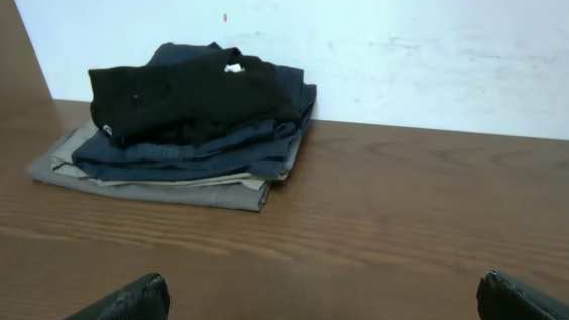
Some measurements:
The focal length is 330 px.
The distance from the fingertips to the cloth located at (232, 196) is 0.29 m.
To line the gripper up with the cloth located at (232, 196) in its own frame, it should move 0.10 m to the left and 0.11 m down.
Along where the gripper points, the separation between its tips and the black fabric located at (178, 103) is 0.30 m.
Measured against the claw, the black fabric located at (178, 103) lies left.
